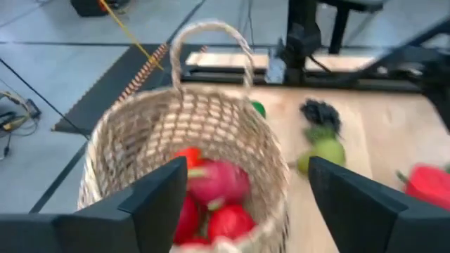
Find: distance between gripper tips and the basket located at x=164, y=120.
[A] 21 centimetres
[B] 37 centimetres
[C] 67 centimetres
[B]

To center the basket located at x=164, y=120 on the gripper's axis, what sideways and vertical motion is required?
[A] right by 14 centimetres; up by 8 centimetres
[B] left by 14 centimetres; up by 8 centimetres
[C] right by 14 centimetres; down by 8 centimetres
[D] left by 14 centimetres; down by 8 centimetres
[D]

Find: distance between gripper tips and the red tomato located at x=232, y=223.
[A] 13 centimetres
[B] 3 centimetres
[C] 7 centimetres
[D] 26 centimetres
[D]

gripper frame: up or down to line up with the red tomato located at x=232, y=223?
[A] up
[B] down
[B]

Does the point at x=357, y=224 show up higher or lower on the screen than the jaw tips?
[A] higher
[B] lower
[B]

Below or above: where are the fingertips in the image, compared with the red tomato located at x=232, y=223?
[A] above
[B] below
[A]

